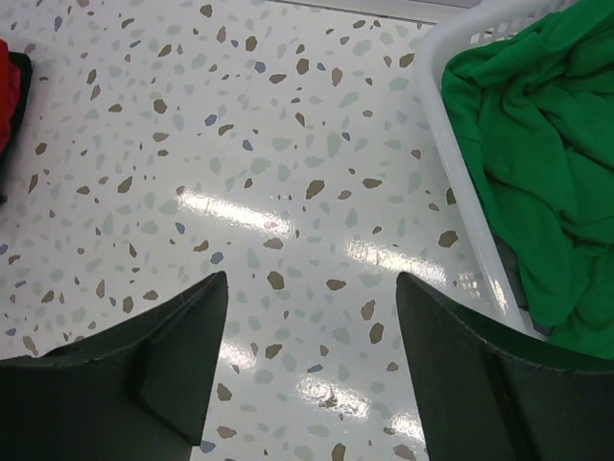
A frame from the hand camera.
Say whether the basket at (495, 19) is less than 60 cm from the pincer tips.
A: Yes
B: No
A
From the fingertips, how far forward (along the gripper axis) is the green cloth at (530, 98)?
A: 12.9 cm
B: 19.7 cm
B
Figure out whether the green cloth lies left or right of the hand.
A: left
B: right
B
